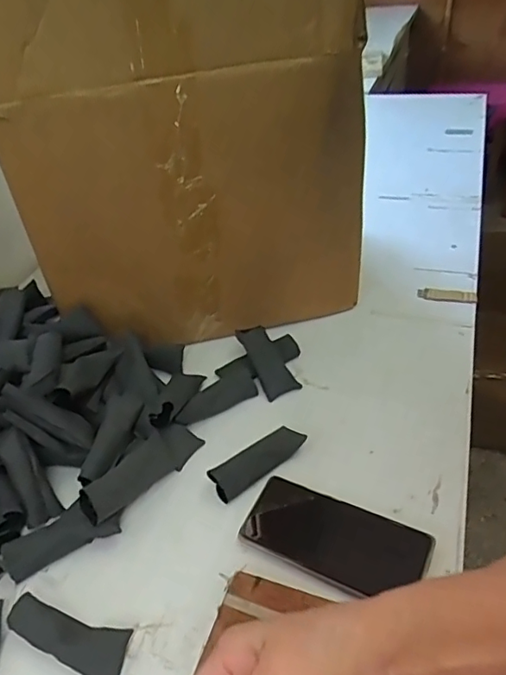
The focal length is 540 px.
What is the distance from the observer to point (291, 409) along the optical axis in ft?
2.02

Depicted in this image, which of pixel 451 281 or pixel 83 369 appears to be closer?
pixel 83 369

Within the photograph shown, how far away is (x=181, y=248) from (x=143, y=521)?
30.9cm

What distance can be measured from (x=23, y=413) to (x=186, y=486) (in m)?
0.18

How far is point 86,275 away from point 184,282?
0.12 metres

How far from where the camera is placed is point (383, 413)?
61.5 centimetres

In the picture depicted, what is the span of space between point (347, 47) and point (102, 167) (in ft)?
0.91

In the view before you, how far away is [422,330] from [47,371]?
1.540ft

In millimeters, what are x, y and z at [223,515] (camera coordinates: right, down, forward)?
(-29, 173, 524)

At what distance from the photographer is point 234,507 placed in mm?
529

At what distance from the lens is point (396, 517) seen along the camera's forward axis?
1.654ft

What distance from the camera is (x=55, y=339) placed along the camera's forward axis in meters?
0.63

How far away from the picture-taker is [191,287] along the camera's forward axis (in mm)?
686

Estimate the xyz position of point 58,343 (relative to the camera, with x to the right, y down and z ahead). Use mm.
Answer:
(-226, 7, 628)

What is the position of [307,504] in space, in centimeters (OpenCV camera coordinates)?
(5.3, 16.1, 52.2)

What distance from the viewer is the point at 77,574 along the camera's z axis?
495 millimetres

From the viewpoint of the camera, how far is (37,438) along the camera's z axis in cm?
53.9

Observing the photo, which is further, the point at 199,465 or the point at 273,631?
the point at 199,465

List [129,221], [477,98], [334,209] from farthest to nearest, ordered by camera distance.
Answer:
[477,98]
[334,209]
[129,221]

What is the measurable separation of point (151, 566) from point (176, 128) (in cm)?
41.7

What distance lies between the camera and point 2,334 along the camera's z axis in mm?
606

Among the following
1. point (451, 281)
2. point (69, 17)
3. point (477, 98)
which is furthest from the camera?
point (477, 98)

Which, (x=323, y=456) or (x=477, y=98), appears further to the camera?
(x=477, y=98)
